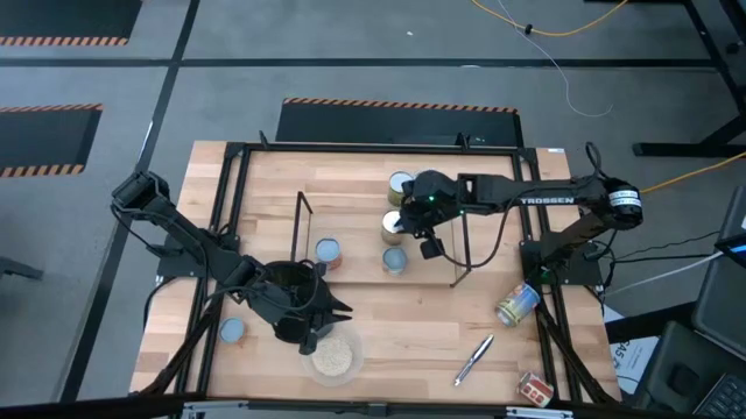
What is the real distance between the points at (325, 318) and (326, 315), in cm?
0.7
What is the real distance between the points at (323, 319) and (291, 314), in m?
0.062
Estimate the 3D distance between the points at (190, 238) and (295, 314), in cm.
24.2
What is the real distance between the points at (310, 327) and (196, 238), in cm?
27.5
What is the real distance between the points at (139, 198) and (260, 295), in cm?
30.3
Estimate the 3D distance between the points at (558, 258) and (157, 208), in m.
0.879
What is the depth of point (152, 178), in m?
0.699
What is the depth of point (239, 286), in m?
0.691
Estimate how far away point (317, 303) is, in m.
0.682
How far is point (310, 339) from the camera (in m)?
0.695
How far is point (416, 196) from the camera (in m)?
0.860
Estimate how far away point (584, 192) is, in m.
0.659
